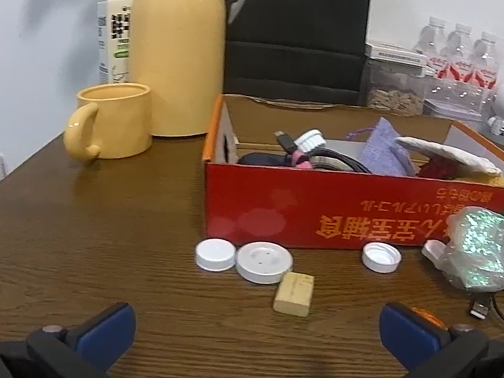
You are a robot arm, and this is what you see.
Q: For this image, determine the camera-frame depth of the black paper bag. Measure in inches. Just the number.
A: 22.8
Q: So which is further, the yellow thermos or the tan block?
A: yellow thermos
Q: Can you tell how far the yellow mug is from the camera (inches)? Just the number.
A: 16.6
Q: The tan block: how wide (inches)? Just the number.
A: 0.9
